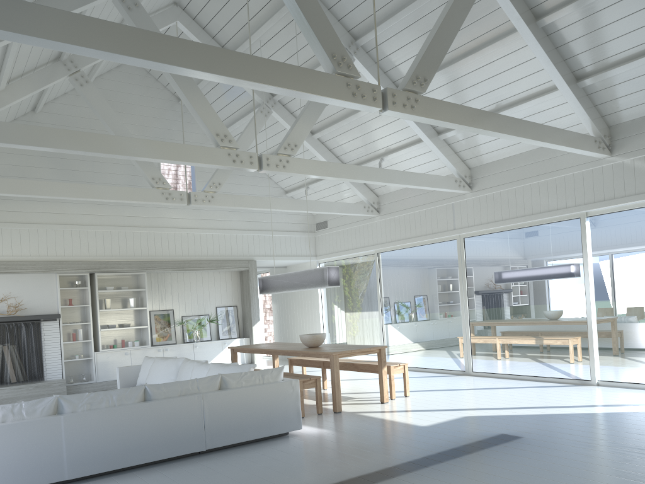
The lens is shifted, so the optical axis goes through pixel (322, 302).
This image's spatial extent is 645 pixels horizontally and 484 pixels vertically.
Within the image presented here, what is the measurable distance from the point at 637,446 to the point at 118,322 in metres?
9.07

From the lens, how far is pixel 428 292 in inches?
402

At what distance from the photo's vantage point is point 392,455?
4834 millimetres

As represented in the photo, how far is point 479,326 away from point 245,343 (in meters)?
5.03

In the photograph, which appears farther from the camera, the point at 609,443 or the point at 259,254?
the point at 259,254

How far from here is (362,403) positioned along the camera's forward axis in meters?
7.51

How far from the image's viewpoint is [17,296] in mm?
9486

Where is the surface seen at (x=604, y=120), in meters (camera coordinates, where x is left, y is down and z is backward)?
(-3.71, -2.41, -7.31)

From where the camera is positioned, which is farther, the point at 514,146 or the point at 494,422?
the point at 514,146

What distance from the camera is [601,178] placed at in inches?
295

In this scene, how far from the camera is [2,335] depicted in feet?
30.2

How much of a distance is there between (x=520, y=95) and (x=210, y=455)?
612 centimetres

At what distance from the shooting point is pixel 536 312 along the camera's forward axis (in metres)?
8.41

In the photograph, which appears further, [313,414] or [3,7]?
[313,414]

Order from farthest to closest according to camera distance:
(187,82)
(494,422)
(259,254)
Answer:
(259,254) → (187,82) → (494,422)

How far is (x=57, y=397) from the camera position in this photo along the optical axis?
462 cm

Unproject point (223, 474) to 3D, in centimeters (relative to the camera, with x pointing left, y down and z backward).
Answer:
(82, 142, -459)

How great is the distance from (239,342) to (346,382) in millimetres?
3196

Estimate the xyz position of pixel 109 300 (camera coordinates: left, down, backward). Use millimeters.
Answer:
(3996, -38, -10407)

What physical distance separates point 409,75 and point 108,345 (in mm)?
7914

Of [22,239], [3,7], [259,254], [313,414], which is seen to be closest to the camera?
[3,7]

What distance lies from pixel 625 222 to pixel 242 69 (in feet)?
18.4

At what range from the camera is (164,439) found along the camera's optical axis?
5006 millimetres
